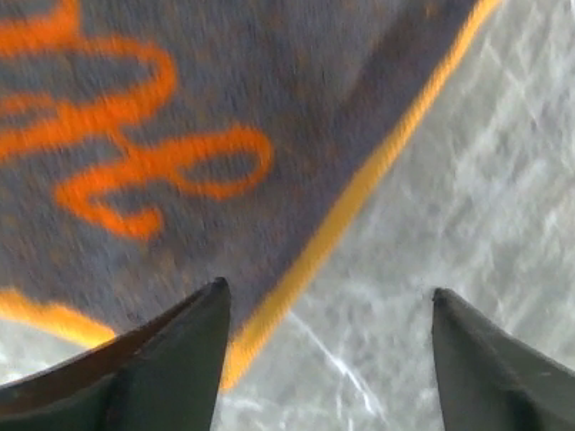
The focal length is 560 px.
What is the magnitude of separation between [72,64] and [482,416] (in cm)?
12.1

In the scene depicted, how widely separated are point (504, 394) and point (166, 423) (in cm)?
5.9

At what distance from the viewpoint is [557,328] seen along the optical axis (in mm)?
232

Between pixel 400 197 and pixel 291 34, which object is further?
pixel 400 197

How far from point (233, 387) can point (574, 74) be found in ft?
0.521

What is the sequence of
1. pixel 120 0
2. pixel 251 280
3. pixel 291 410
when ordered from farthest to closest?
pixel 291 410 > pixel 251 280 > pixel 120 0

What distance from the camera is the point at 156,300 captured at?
0.176 metres

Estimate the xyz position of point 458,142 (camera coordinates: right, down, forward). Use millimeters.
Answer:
(56, -24, 178)

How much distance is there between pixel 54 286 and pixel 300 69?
9.2 cm

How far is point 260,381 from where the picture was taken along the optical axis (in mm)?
201

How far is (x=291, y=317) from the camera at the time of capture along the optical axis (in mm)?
192

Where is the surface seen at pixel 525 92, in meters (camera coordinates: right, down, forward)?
(0.078, -0.041, 0.176)

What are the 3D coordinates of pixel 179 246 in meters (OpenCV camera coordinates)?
(-0.032, 0.009, 0.170)

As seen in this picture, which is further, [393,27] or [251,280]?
[251,280]

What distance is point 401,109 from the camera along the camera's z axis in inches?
6.59

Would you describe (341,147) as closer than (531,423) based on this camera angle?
No

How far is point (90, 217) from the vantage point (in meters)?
0.159

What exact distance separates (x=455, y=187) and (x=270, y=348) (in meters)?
0.085

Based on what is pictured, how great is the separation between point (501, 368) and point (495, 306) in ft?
0.455

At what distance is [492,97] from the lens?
0.570ft

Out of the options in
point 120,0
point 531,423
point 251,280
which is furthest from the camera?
point 251,280

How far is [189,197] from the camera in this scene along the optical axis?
0.537 ft

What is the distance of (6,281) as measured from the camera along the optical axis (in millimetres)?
161
